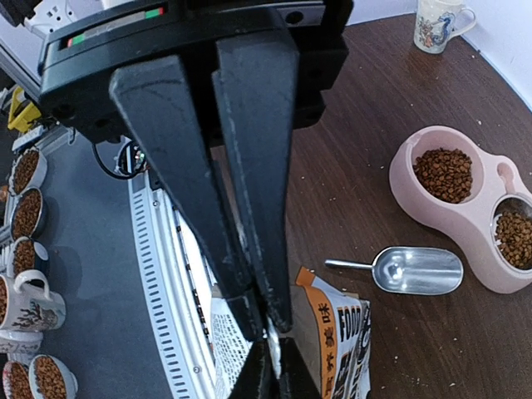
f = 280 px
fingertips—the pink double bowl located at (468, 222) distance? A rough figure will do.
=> 34 centimetres.
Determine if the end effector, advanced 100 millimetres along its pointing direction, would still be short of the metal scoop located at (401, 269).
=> Yes.
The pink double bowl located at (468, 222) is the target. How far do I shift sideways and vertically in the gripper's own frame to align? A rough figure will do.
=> 26 centimetres right, then 7 centimetres down.
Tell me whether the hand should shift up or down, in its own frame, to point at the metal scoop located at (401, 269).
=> Down.
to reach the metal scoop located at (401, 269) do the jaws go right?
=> Yes.
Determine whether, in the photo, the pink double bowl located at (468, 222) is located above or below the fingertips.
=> Above.
